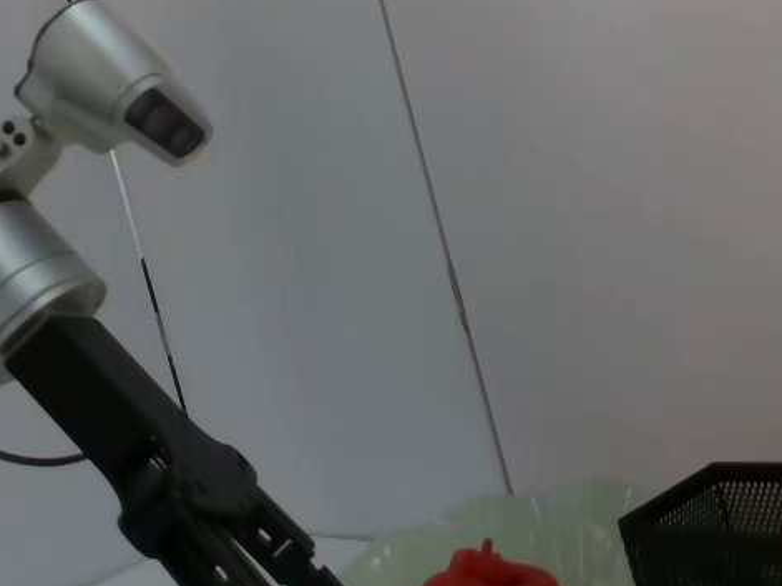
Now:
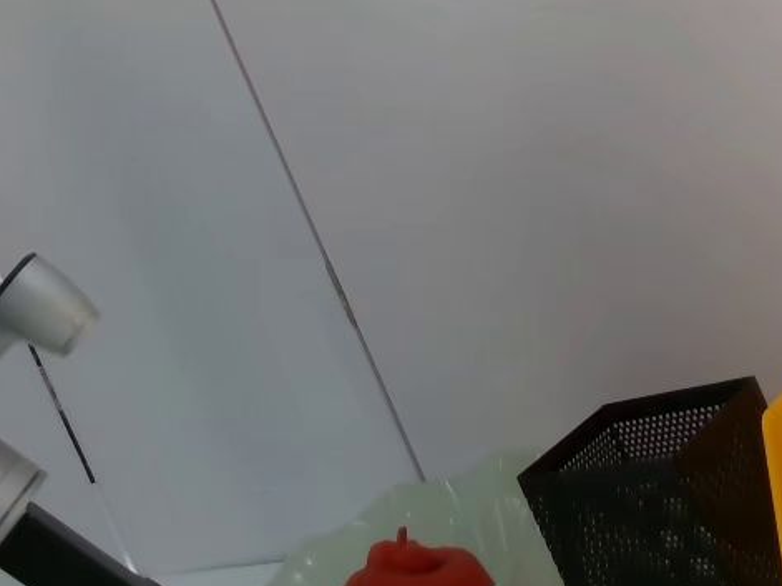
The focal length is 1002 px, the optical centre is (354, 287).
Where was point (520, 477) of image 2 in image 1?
[620, 521]
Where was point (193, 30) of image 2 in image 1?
[354, 22]
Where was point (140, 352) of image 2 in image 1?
[253, 320]
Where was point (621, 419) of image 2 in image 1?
[728, 478]
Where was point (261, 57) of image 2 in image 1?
[416, 58]
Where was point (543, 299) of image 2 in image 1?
[662, 339]
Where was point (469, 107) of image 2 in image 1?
[617, 138]
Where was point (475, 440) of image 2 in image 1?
[569, 463]
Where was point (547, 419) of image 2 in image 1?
[645, 455]
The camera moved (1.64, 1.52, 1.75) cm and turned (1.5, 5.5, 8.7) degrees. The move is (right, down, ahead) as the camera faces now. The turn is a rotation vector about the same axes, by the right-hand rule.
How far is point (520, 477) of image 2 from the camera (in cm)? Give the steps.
In image 1: (620, 521)
Lens distortion: small
With the camera's turn undone = (620, 521) rotated by (-1.5, -5.5, -8.7) degrees = (554, 508)
Shift in x = 554 − 520 = 34 px
Pixels from centre = 554 − 354 = 200 px
Depth = (focal length × move right − pixels from centre × move ahead) ÷ shift = (1002 × 1.64 − 200 × 1.75) ÷ 34 = (1643.28 − 350) ÷ 34 = 1293.28 ÷ 34 = 38.0 cm
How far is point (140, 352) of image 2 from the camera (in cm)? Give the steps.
In image 1: (253, 320)
Lens distortion: small
With the camera's turn undone = (253, 320) rotated by (-1.5, -5.5, -8.7) degrees = (163, 369)
Shift in x = 163 − 140 = 23 px
Pixels from centre = 163 − 354 = -191 px
Depth = (focal length × move right − pixels from centre × move ahead) ÷ shift = (1002 × 1.64 − (-191) × 1.75) ÷ 23 = (1643.28 − (-334.25)) ÷ 23 = 1977.53 ÷ 23 = 86.0 cm
